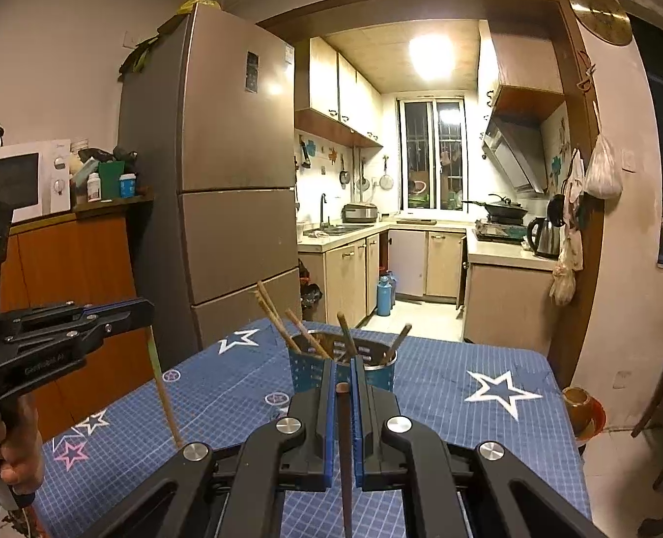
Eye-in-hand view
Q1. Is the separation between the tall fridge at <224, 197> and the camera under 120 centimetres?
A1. yep

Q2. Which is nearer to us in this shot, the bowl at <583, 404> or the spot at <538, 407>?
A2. spot at <538, 407>

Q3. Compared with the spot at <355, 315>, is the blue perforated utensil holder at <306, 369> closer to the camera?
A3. yep

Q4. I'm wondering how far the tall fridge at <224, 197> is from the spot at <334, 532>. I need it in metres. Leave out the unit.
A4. 0.937

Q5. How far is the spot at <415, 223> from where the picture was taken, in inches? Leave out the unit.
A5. 117.3

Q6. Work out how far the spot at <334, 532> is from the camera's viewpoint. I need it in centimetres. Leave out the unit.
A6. 23.0

